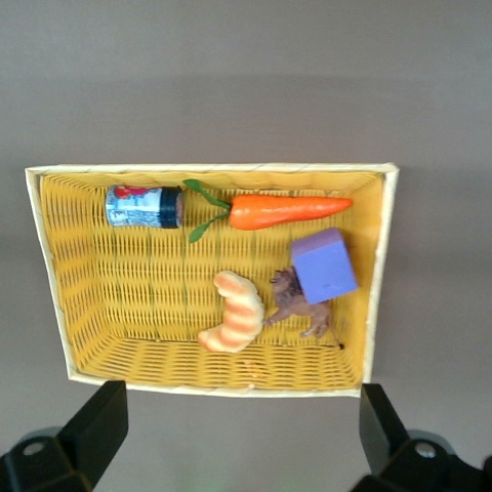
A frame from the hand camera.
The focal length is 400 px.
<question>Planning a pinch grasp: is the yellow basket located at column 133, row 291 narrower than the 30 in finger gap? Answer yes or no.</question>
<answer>yes</answer>
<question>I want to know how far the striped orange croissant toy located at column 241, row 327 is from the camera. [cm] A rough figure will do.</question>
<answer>50</answer>
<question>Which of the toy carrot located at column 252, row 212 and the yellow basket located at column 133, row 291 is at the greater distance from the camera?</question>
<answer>yellow basket</answer>
